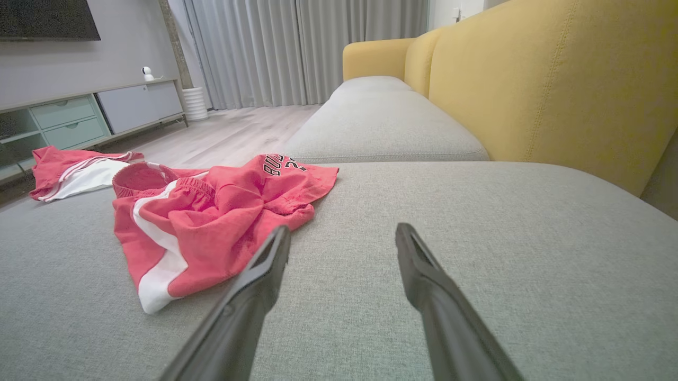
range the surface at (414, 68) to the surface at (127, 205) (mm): 2004
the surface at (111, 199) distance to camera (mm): 401
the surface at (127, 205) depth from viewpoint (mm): 298
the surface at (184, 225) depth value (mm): 204
